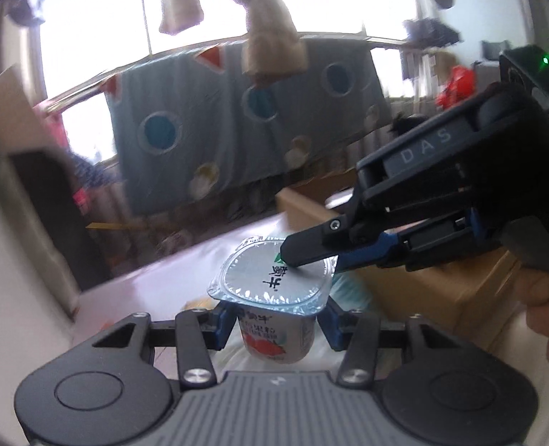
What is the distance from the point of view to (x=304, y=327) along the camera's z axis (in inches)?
4.86

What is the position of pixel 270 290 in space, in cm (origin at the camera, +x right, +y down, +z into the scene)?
(-0.2, 3.2, 12.4)

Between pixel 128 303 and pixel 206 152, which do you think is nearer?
pixel 128 303

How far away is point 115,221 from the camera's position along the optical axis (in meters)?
1.356

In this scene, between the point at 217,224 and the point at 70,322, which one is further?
the point at 217,224

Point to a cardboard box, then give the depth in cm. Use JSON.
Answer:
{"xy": [443, 289], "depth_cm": 18.8}

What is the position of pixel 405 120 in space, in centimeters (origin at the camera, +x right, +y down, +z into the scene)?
(66.1, -52.7, 117.8)

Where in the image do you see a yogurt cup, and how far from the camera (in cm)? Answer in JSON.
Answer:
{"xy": [276, 334], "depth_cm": 12.4}

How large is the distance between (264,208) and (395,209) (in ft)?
4.957

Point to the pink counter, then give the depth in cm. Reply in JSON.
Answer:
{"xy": [174, 278], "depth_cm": 49.5}

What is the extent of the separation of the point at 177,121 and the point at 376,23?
1654 millimetres

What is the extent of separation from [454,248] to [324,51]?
5.068ft

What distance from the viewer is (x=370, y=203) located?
0.102 metres

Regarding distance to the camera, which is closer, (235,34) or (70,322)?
(70,322)

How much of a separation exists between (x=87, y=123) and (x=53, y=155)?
0.851 metres

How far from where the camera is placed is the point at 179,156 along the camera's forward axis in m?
1.281

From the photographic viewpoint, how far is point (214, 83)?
119.9 cm

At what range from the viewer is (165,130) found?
3.958ft

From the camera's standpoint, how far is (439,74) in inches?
61.81

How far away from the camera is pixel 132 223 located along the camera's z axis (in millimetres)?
1395
